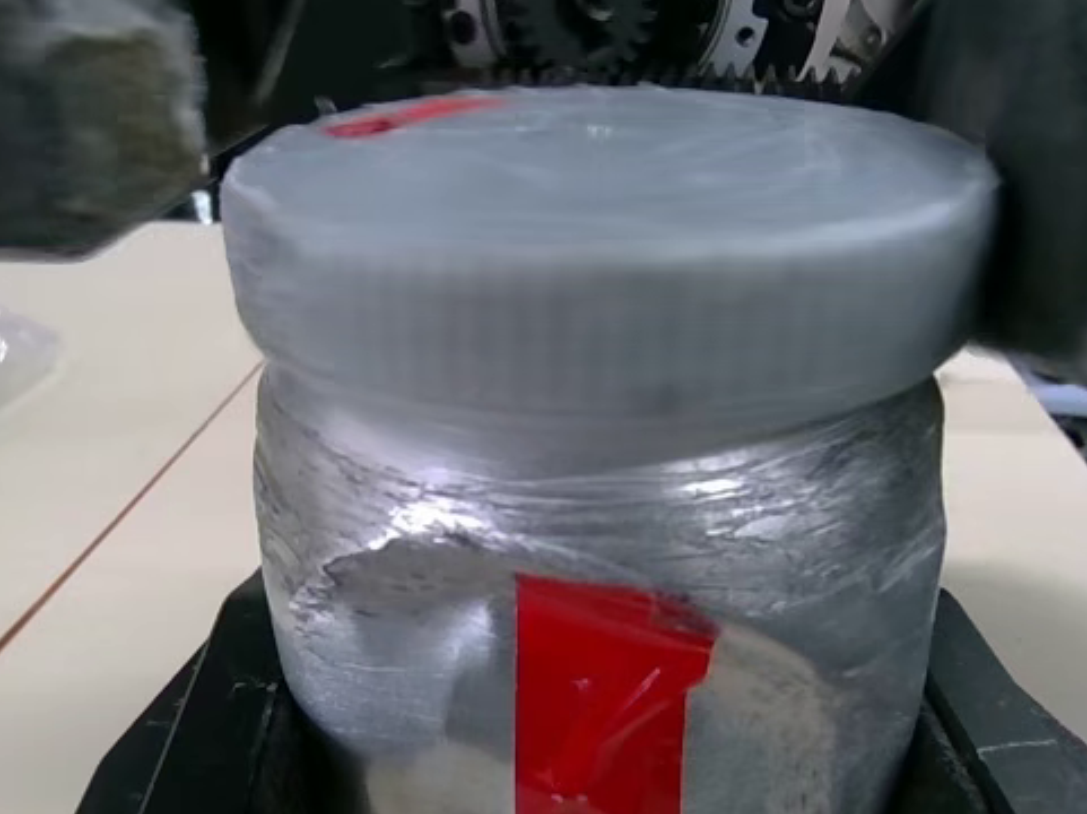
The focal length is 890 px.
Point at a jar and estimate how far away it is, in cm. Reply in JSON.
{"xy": [604, 697], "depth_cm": 5.6}
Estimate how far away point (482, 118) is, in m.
0.072
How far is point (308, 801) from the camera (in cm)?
7.1
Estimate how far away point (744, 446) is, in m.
0.052
